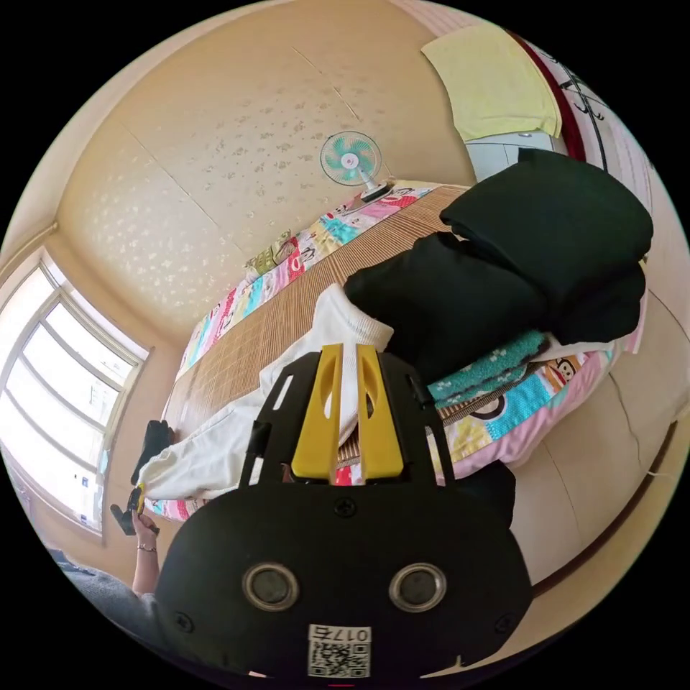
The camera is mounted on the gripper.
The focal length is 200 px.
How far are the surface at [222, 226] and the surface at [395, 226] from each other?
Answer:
1.38 m
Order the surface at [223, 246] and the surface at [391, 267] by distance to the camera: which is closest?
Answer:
The surface at [391, 267]
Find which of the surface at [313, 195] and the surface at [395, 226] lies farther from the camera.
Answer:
The surface at [313, 195]
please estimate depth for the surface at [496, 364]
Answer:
0.19 m
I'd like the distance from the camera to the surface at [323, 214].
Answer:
1.39 m
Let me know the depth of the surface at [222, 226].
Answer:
1.26 m
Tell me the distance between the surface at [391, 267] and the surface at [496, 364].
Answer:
0.26 m
